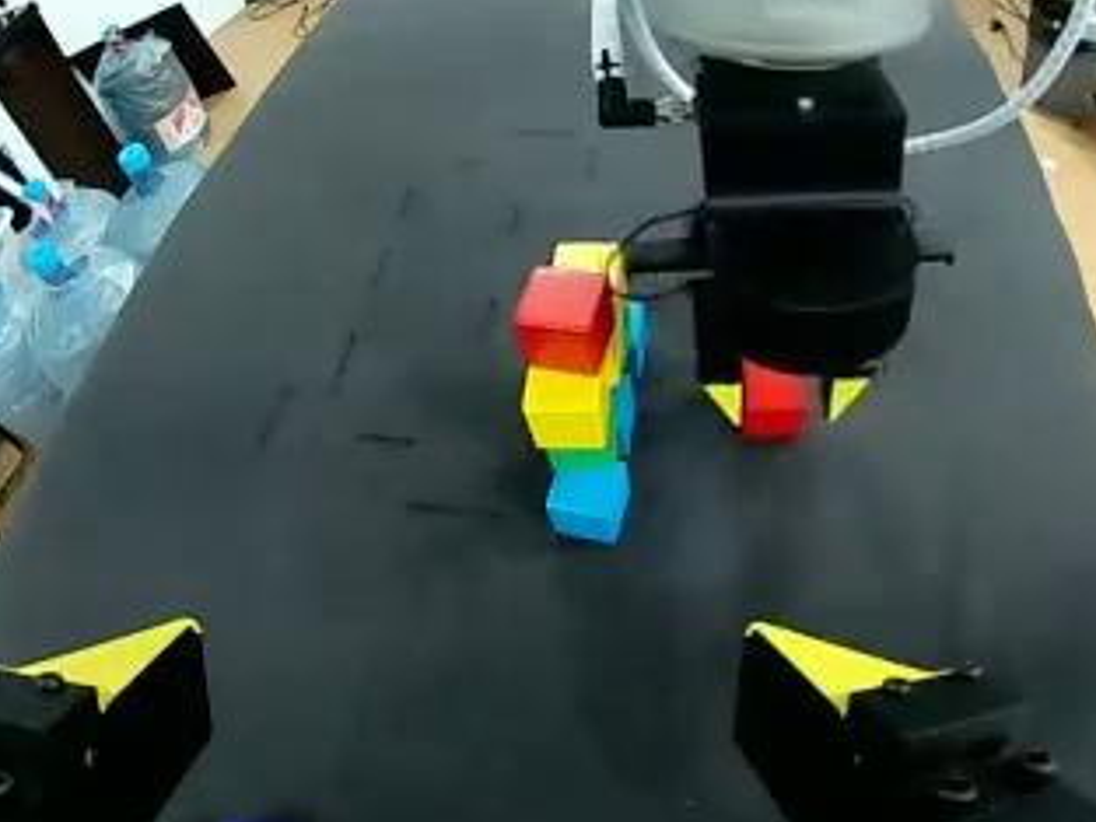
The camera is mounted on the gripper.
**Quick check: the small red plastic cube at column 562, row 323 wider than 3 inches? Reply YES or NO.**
NO

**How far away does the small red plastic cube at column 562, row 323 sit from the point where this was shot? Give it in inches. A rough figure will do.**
11 inches

